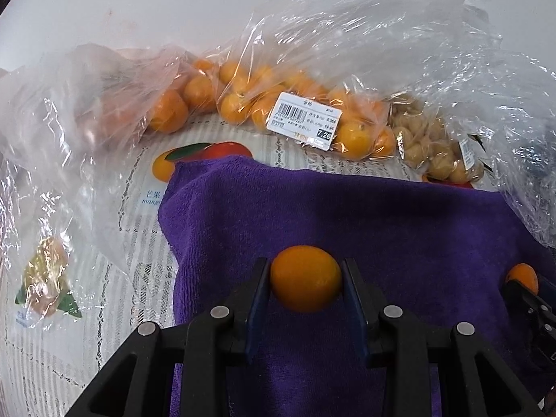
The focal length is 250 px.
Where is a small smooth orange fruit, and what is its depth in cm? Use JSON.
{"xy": [306, 277], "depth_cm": 10.0}
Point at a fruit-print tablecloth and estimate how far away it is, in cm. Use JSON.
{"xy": [120, 213], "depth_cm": 14.7}
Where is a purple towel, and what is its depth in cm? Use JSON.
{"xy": [350, 213], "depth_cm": 16.7}
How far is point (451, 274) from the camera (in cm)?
16.9
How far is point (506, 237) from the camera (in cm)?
19.0
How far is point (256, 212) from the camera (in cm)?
14.6
